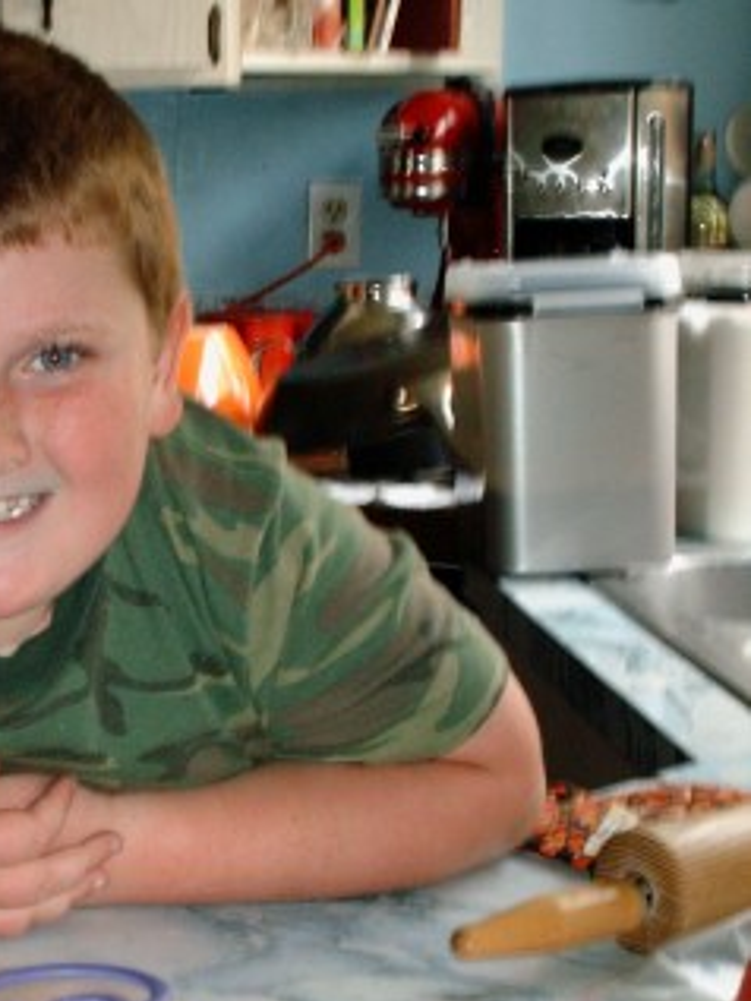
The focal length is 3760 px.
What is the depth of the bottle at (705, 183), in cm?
292.2
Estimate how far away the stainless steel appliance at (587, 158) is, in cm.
270.0
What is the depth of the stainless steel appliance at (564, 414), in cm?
210.2
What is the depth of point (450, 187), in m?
2.972
